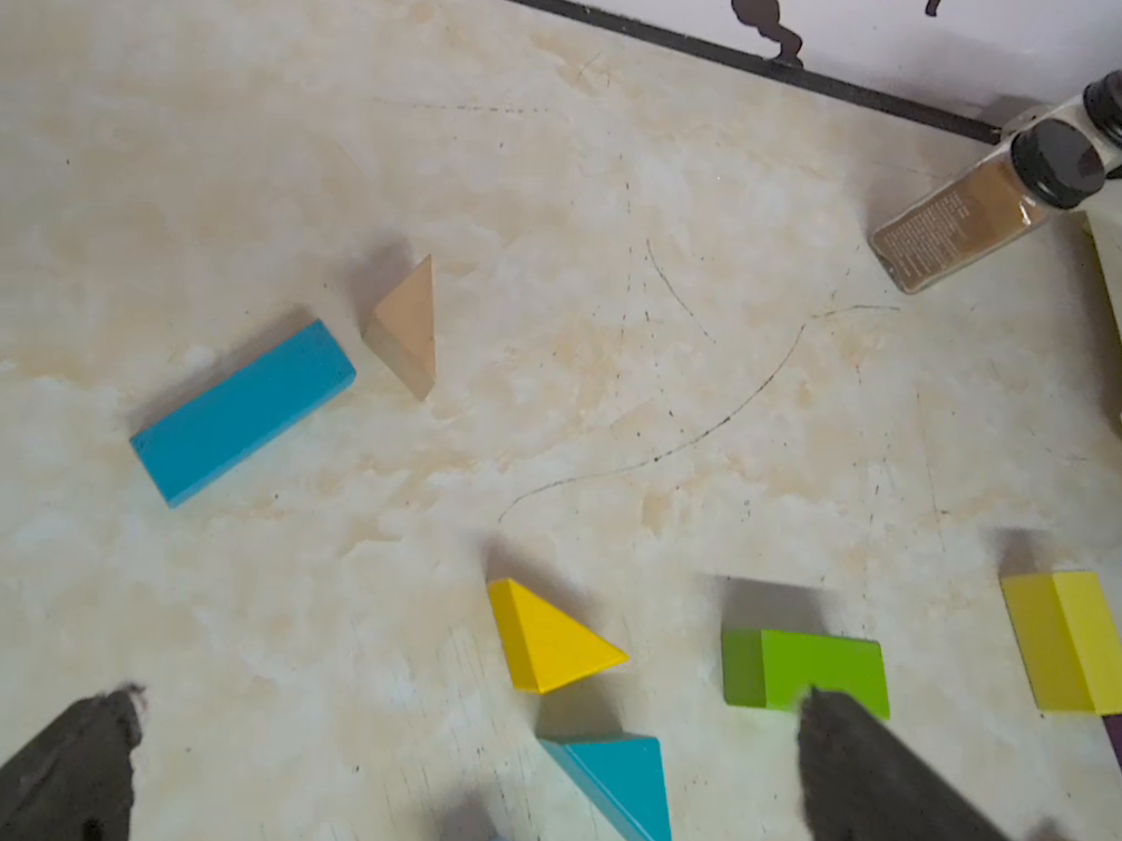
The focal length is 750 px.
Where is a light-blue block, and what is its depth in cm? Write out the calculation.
Location: (300, 375)
Endpoints: (150, 474), (342, 351)
Size in the image = √((342 − 150)² + (474 − 351)²) = 228 px
Physical size ≈ 9.0 cm
Distance = focal length × physical size ÷ size in the image = 750 × 9.0 ÷ 228 = 29.6 cm
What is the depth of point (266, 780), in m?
0.27
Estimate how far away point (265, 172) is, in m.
0.37
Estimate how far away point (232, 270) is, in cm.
34.3
